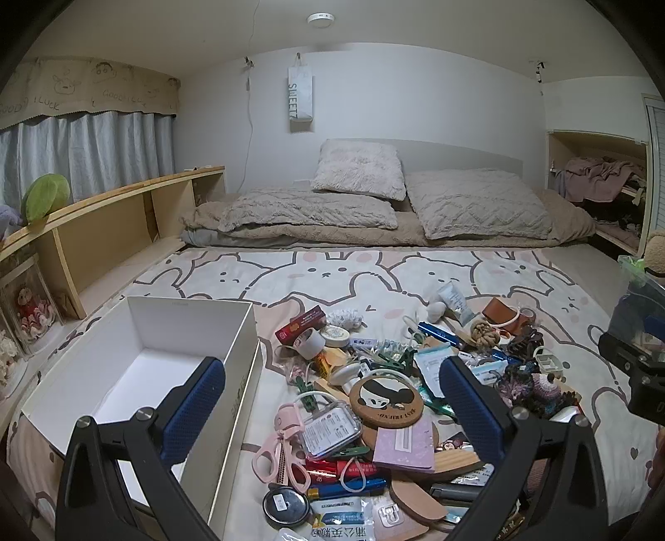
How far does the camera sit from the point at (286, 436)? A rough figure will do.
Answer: roughly 26 centimeters
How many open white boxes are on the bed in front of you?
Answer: Just one.
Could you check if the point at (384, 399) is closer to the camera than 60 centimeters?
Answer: yes
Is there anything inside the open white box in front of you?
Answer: No, the part of its inside that can be seen is empty.
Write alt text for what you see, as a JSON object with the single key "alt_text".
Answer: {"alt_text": "A bed with a cartoon-patterned cover, holding an open white box and a large pile of assorted small items, with pillows against the far wall."}
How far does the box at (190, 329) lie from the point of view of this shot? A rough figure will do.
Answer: roughly 38 centimeters
